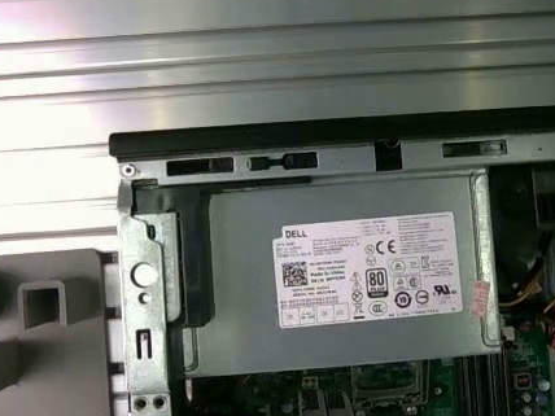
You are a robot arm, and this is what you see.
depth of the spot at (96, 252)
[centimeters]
Depth: 37.1 cm.
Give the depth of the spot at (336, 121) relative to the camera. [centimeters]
Roughly 20.8 cm from the viewpoint.
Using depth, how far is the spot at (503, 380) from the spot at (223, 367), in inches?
About 9.0 in, straight-line.
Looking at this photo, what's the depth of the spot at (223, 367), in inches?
8.4 in or so.
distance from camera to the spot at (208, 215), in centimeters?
Around 21.4 cm.
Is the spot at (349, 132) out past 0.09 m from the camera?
Yes
